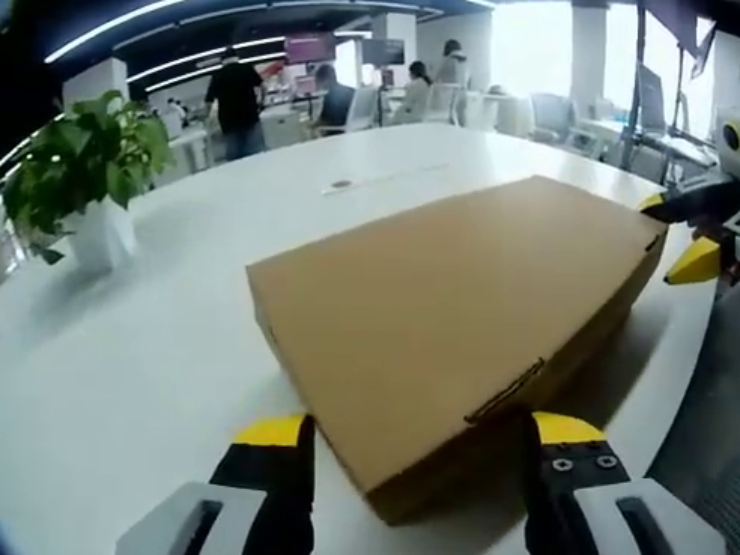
Question: Would you say pixel (441,130) is behind the closed box located at (456,310), depth-wise, from the camera's view?
Options: No | Yes
Answer: Yes

Question: Would you say pixel (199,118) is behind pixel (448,288), depth-wise, from the camera's view?
Options: Yes | No
Answer: Yes

Question: Would you say pixel (424,155) is behind pixel (444,522), depth-wise, from the camera's view?
Options: Yes | No
Answer: Yes

